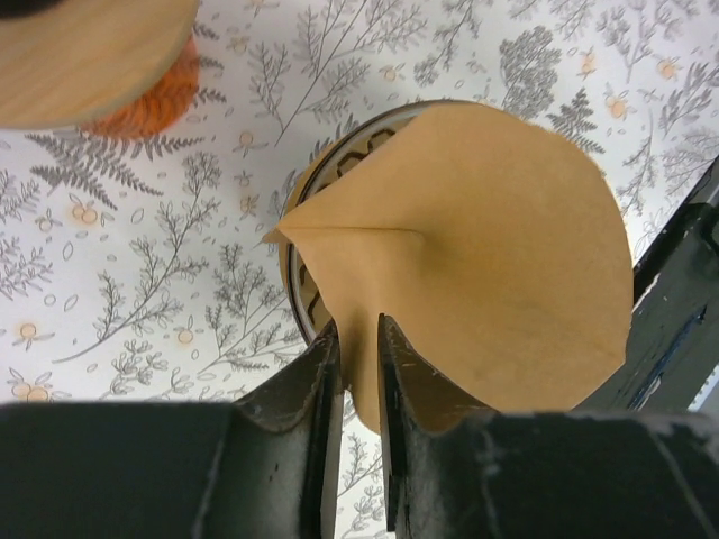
L/R of the brown paper coffee filter at pixel [475, 230] w.r.t. gripper - right
